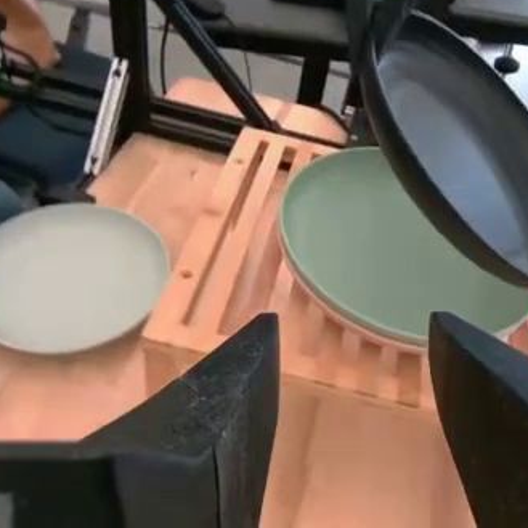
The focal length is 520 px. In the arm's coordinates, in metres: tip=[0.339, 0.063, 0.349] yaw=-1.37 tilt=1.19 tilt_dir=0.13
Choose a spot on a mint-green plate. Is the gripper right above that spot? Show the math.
Mint-green plate: pixel (381, 255)
Going straight down, the gripper lands: below the image
Error right in the image ≈ 0.071 m
Error up in the image ≈ 0.204 m
Image right, in the arm's axes = (cos(yaw), sin(yaw)) = (cos(-1.37), sin(-1.37)) = (0.199, -0.980)
Image up, in the arm's axes = (-sin(yaw), cos(yaw)) = (0.980, 0.199)
Move = error right * image right + error up * image up = 0.071 * (0.199, -0.980) + 0.204 * (0.980, 0.199) = (0.214, -0.029) m
Target = tip + move = (0.339, 0.063) + (0.214, -0.029) = (0.553, 0.034) m
Length of the move = sqrt(0.214^2 + (-0.029)^2) = 0.216 m
Lined up (within 0.02 m)? 0.216 >= 0.02, so no
